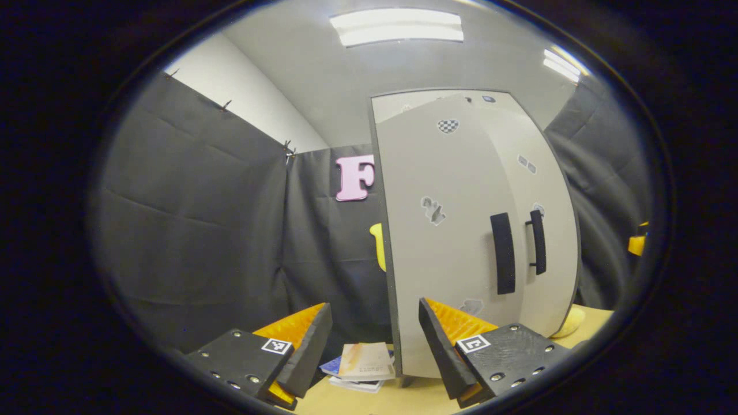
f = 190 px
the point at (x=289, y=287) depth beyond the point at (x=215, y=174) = 26.1 centimetres
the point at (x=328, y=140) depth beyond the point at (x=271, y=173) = 195.2 centimetres
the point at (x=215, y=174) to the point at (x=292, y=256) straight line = 65.7 centimetres
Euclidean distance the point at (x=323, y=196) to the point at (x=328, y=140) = 233.4 centimetres
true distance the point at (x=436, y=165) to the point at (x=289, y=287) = 100.0 centimetres
